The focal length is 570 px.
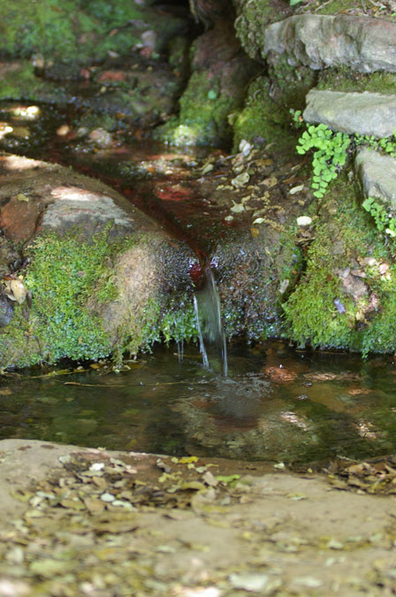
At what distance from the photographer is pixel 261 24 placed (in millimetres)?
6832

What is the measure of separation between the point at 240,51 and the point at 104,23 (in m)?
3.48

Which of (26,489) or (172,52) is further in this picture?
(172,52)

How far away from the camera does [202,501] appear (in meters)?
3.02

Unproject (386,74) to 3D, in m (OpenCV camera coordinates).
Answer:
(1.94, -2.30, 5.85)

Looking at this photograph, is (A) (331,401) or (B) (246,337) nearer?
(A) (331,401)

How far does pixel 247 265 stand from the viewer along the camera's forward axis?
5.58 meters

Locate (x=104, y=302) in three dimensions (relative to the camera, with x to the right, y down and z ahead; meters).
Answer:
(-0.85, 0.04, 5.17)

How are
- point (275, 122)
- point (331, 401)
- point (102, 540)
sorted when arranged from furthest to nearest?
point (275, 122), point (331, 401), point (102, 540)

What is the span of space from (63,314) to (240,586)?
3.39m

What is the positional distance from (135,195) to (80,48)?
15.4 ft

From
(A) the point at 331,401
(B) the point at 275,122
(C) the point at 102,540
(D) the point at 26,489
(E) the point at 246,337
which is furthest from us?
(B) the point at 275,122

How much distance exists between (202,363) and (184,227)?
1.48 meters

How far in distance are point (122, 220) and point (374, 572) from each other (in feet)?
13.4

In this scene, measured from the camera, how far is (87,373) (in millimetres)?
5078

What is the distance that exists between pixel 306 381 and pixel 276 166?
2695 mm

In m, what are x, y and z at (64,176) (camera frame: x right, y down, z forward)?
(-1.48, -1.35, 6.29)

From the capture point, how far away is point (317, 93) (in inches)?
235

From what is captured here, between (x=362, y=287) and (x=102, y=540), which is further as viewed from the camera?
(x=362, y=287)

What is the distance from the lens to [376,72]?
19.4 ft

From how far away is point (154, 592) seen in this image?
85.8 inches

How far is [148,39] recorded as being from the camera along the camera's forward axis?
32.8 ft

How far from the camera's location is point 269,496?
312 centimetres
